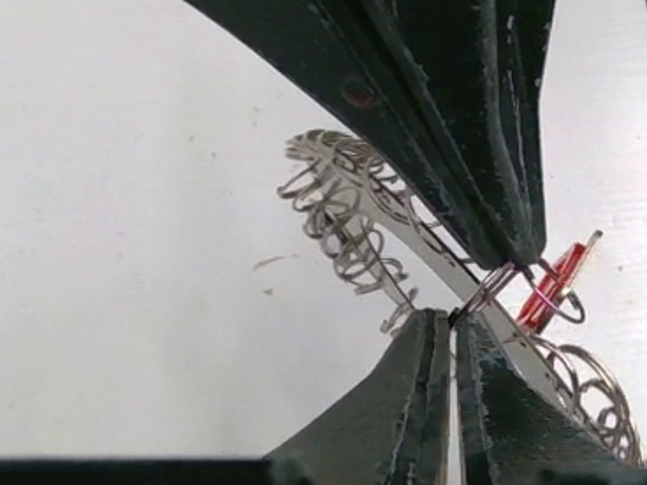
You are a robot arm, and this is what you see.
The distance between the lens and the spot at (491, 362) is 0.11 meters.
Of the spot at (331, 434) and the spot at (30, 157), the one nearer the lens is the spot at (331, 434).
As far as I can tell, the spot at (619, 90) is 0.42 meters from the camera.
In this photo, of the spot at (352, 473) and the spot at (150, 192), the one closer to the camera is the spot at (352, 473).
